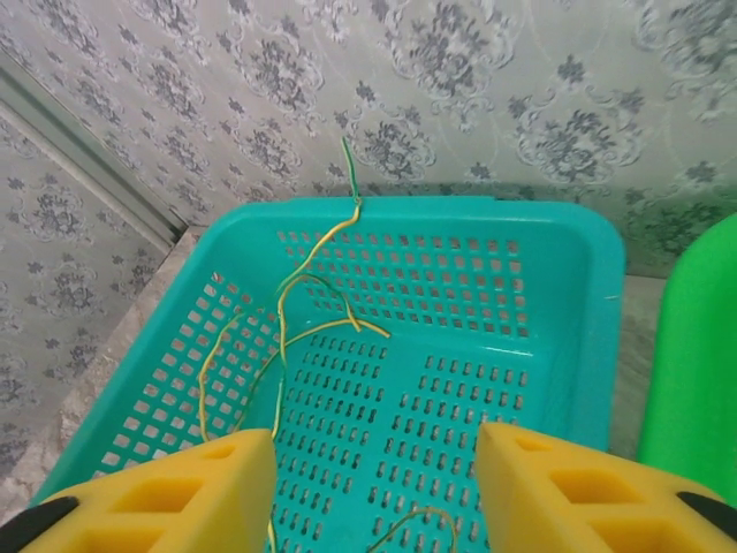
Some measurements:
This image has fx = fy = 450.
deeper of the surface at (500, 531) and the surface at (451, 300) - the surface at (451, 300)
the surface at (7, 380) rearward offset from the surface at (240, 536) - 39.0 centimetres
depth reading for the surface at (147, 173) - 49.7 centimetres
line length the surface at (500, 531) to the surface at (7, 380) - 55.8 centimetres
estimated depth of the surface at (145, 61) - 33.2 centimetres
